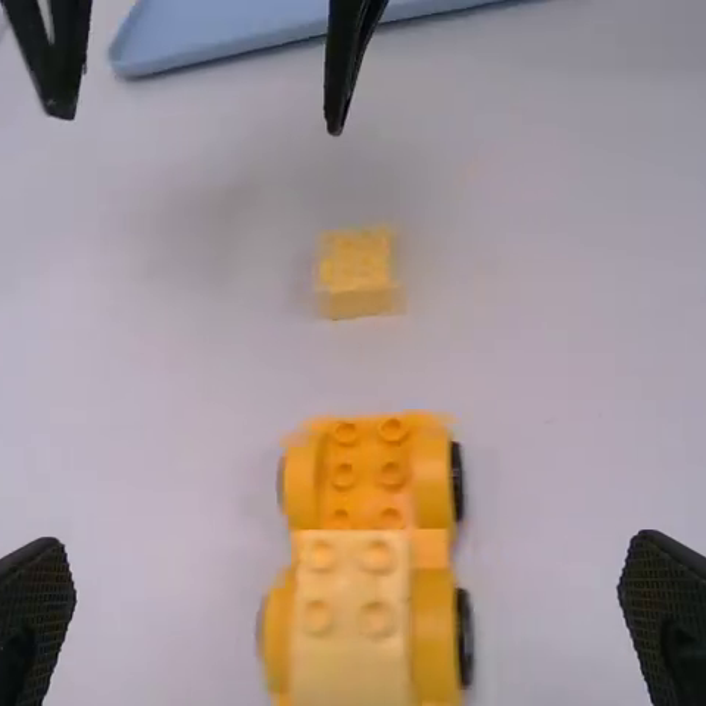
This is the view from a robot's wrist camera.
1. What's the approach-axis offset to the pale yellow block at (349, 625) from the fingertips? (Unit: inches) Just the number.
1.3
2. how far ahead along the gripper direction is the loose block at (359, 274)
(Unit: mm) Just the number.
168
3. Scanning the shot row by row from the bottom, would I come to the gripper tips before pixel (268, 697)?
no
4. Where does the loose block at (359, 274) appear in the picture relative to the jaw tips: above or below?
above
